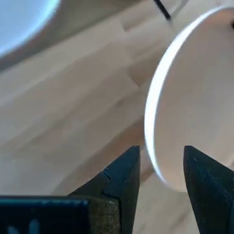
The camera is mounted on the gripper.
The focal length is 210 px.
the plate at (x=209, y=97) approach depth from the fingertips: 12.2 centimetres
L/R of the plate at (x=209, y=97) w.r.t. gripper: right
